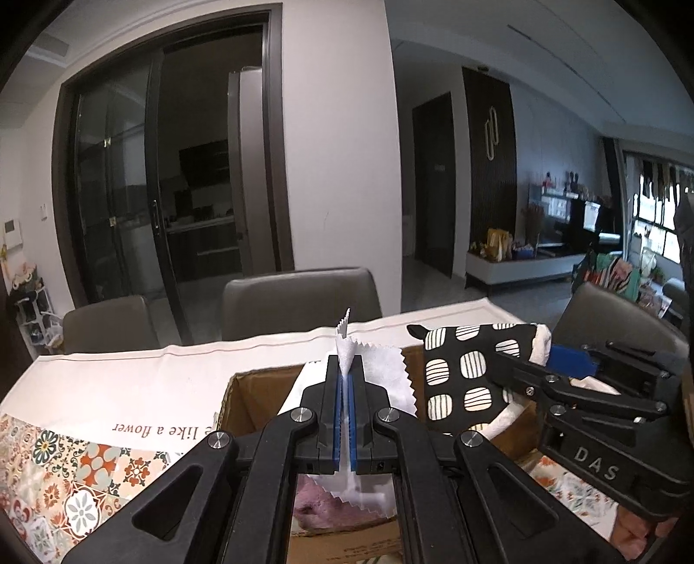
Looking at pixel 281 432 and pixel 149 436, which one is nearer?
pixel 281 432

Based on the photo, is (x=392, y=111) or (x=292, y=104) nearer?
(x=292, y=104)

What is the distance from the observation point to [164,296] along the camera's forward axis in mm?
1370

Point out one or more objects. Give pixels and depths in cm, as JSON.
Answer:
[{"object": "mitt", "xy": [469, 378], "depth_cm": 13.7}, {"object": "open cardboard box", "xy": [256, 404], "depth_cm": 22.8}]

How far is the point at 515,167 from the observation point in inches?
84.84

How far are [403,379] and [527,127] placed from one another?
3348mm

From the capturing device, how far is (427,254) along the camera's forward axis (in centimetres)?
329.7

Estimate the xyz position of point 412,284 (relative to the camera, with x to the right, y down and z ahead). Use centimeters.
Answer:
(72.0, -10.8, 273.1)

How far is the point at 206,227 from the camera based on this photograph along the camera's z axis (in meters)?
2.86

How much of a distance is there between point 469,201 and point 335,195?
5.457ft

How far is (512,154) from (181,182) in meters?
3.91

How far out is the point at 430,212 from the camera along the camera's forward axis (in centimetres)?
308.9

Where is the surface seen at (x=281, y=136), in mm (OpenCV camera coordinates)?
(-300, -760, 1093)

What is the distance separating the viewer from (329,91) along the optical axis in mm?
1038

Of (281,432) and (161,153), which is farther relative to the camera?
(161,153)

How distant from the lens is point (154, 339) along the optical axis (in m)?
0.54

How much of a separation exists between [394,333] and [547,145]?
3.38 metres

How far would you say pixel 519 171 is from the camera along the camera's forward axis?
218.7 cm
